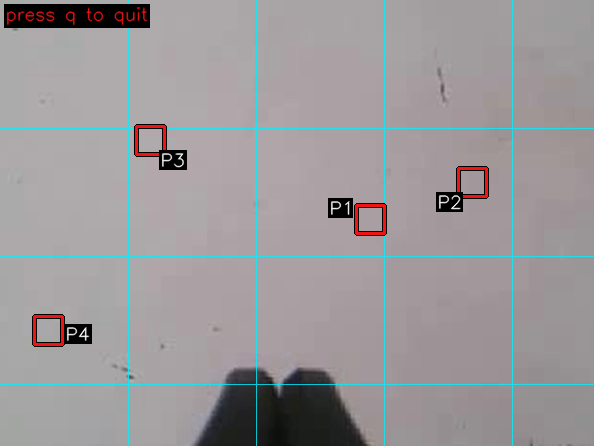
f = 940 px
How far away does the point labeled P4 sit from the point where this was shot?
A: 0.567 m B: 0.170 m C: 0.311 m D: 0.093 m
C
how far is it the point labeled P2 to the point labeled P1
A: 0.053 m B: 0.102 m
A
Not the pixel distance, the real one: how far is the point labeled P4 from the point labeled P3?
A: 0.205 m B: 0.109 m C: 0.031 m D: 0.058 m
B
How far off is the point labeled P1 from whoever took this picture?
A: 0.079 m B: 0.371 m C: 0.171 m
B
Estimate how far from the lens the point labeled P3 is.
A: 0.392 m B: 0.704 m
A
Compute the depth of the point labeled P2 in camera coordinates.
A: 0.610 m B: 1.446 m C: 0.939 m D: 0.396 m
D
